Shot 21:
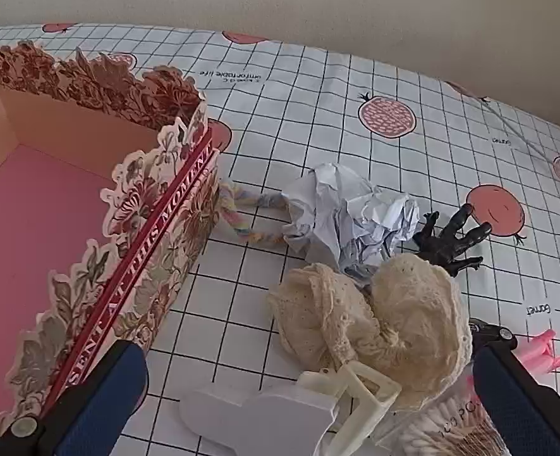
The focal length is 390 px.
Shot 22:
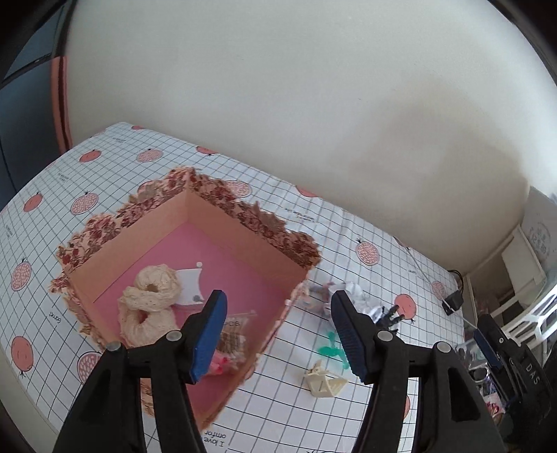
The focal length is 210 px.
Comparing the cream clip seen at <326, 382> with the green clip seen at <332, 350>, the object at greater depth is the green clip.
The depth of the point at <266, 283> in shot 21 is 268mm.
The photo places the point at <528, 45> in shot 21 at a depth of 421mm.
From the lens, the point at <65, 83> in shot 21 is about 231mm away.
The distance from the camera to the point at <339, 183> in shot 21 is 261mm.
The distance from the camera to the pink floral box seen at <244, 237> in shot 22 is 305mm.
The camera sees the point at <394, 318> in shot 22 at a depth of 330mm.
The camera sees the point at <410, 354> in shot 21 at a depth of 188mm.
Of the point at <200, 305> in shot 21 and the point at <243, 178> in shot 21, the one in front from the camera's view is the point at <200, 305> in shot 21.
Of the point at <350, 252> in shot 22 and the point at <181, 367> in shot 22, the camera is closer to the point at <181, 367> in shot 22.
